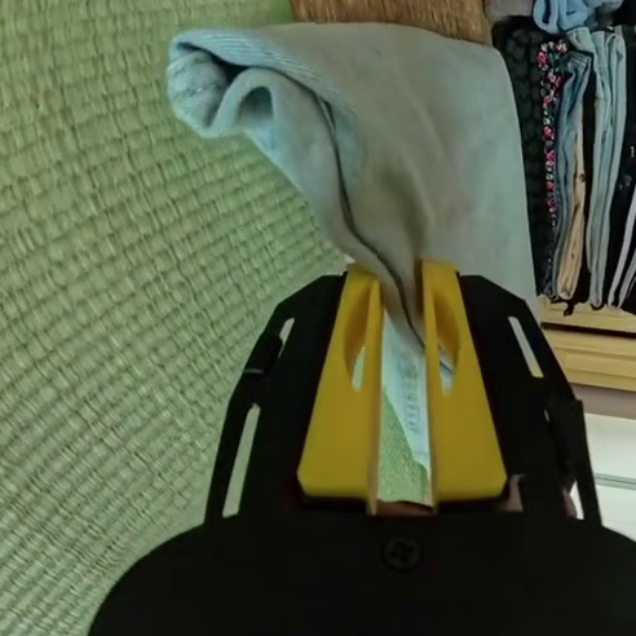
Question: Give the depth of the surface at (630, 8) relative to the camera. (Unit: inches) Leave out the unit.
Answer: 13.1

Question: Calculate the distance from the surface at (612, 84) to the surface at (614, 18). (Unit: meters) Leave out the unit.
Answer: 0.156

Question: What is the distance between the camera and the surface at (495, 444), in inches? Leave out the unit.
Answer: 2.6

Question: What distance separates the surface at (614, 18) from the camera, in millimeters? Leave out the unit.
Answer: 370

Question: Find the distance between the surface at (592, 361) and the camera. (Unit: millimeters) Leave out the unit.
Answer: 1530

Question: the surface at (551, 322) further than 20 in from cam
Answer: yep

